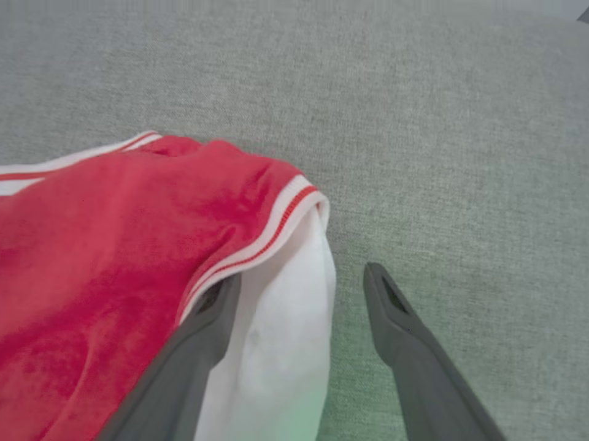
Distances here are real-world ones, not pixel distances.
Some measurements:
The distance of the spot at pixel 370,193 from the spot at pixel 170,85 is about 132 millimeters.
Seen from the camera, the spot at pixel 366,186 lies at a depth of 168 millimeters.
The distance between the lens and the spot at pixel 170,85 is 177 millimeters.
The spot at pixel 370,193 sits 167 millimeters from the camera.
Out of the spot at pixel 485,174 and the spot at pixel 512,420, closest to the camera is the spot at pixel 512,420.
The spot at pixel 366,186 and the spot at pixel 18,151 sit about 195 millimeters from each other.
From the lens, the spot at pixel 376,131 is about 177 millimeters away.
